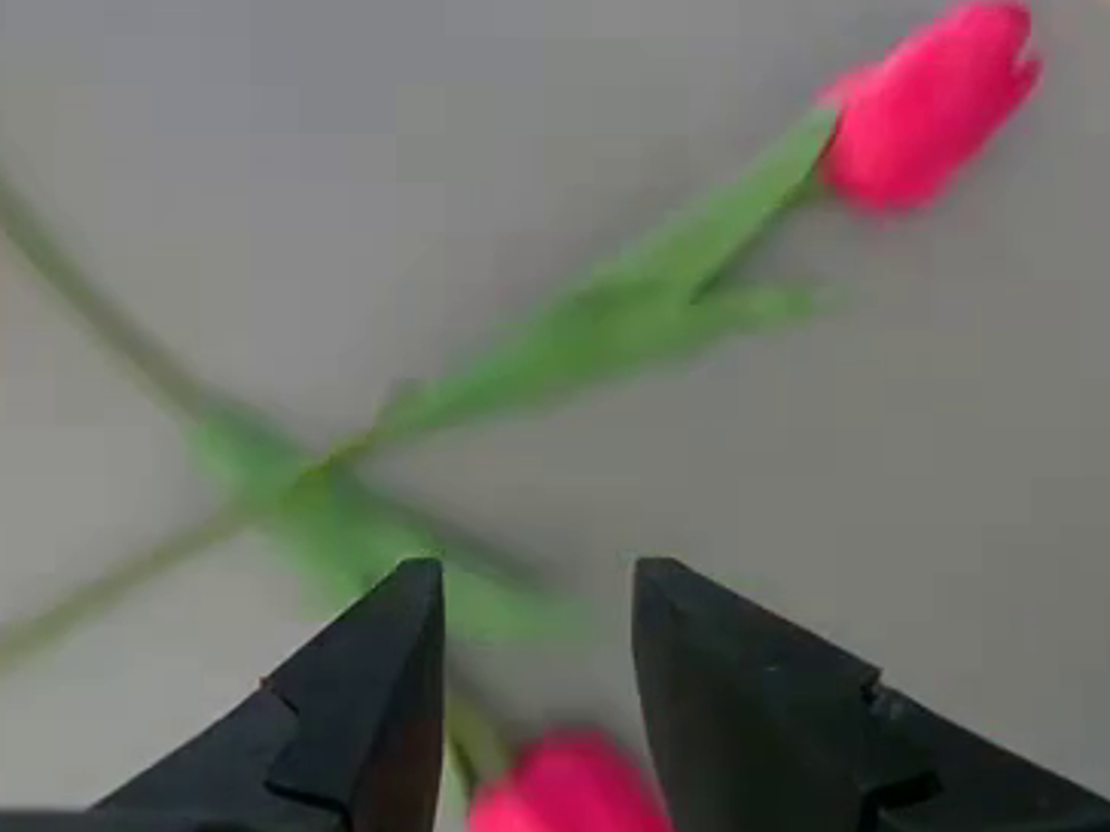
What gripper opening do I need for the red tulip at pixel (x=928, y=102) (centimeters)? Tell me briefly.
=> To grasp the red tulip at pixel (x=928, y=102), the gripper must open about 3 cm.
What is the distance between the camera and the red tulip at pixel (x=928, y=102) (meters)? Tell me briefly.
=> The red tulip at pixel (x=928, y=102) is at a depth of 0.19 m.
